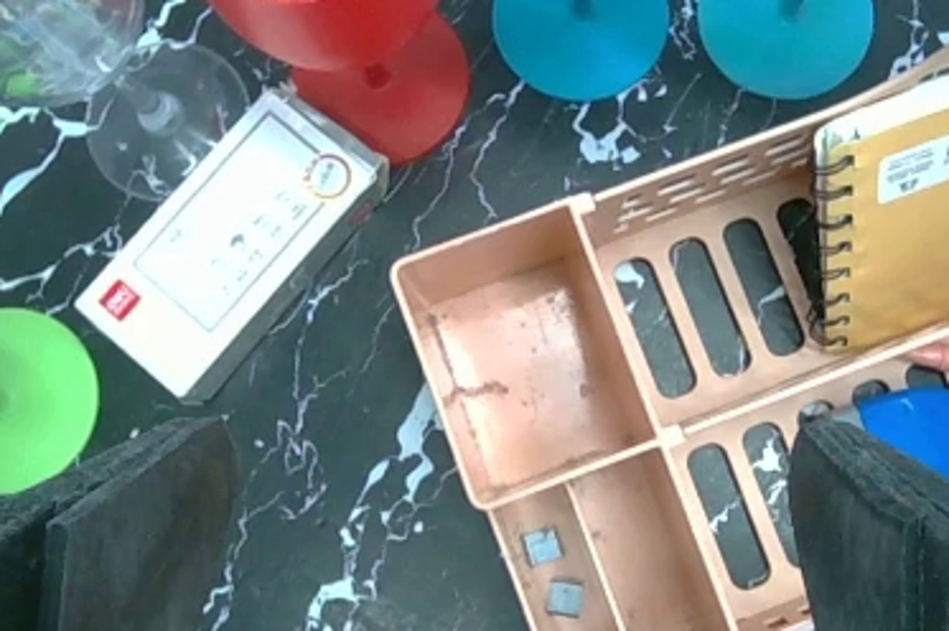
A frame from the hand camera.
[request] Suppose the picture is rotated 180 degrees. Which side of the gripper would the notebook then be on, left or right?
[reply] left
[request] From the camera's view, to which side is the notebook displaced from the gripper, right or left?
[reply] right
